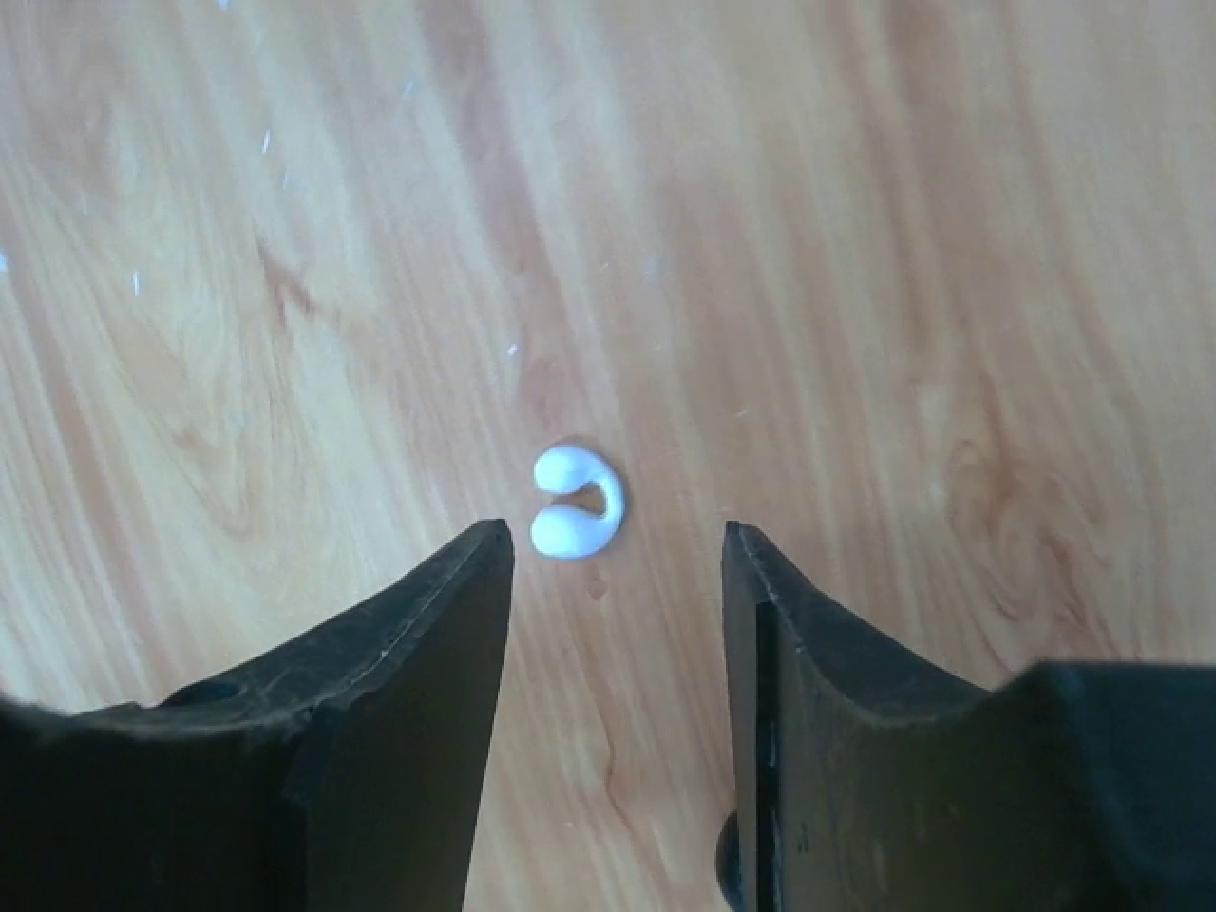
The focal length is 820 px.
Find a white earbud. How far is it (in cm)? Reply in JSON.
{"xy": [570, 532], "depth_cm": 20.8}
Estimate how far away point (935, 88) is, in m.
0.183
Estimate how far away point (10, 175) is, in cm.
22.0
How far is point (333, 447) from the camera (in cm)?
21.9
